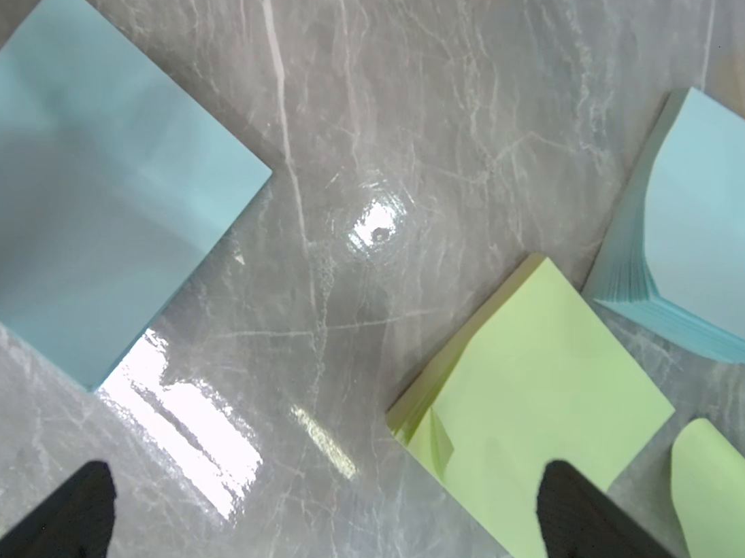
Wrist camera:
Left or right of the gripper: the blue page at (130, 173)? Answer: Left.
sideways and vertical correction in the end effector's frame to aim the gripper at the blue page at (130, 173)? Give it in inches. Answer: 2.4 inches left / 1.5 inches up.
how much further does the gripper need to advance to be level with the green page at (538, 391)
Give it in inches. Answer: About 2.2 inches.
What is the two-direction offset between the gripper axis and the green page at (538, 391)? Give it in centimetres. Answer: 7.2 centimetres right / 3.0 centimetres down.
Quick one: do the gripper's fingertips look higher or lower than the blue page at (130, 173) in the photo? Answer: Lower.
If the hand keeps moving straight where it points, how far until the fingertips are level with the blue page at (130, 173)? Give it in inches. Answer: About 2.7 inches.
